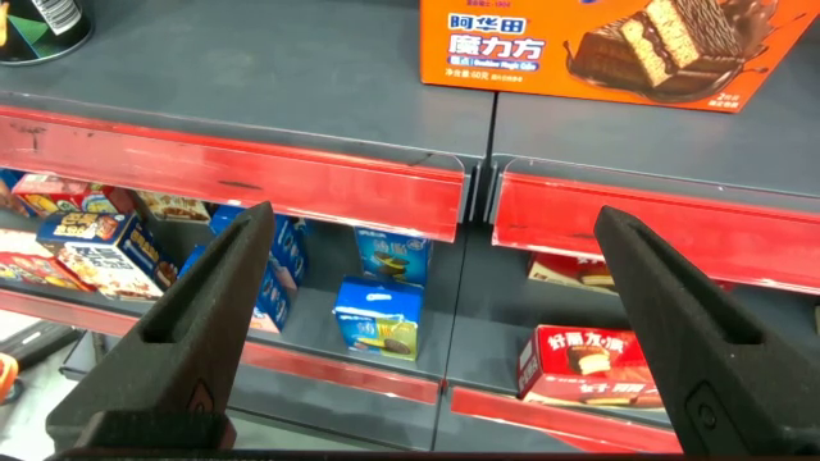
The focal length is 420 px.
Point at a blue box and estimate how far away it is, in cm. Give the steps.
Pixel: (378, 314)
Edge pixels: (334, 312), (418, 323)
Size in the image = sqrt((418 - 334)**2 + (323 - 312)**2) = 85 px
Real size ~ 9.8 cm
Distance from the camera = focal length * real size / size in the image = 420 * 9.8 / 85 = 48.4 cm
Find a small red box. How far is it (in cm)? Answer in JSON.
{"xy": [583, 365], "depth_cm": 45.1}
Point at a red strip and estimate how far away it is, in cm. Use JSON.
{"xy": [256, 167], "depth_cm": 23.9}
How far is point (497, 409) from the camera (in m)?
0.55
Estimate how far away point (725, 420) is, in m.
0.07
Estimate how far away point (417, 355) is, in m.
0.57
